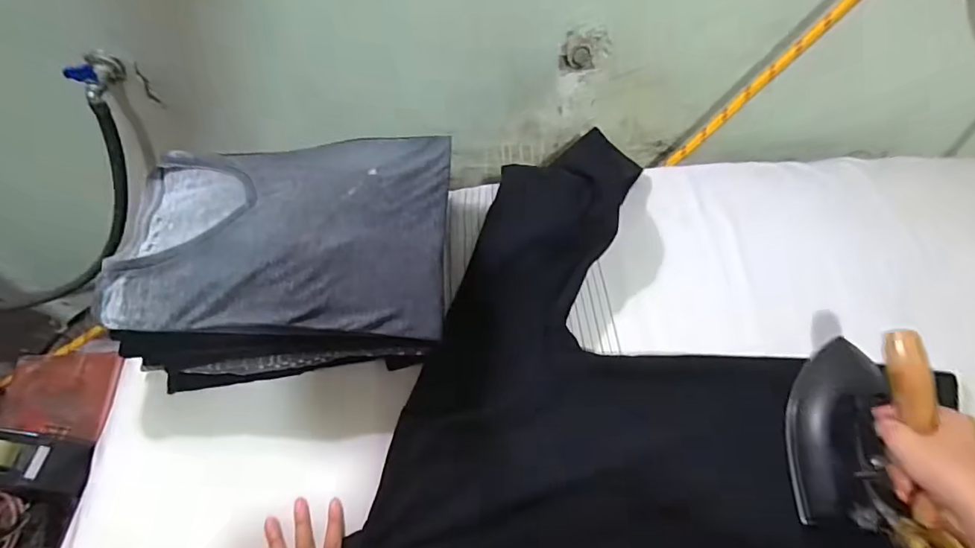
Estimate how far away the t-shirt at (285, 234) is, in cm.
54.6
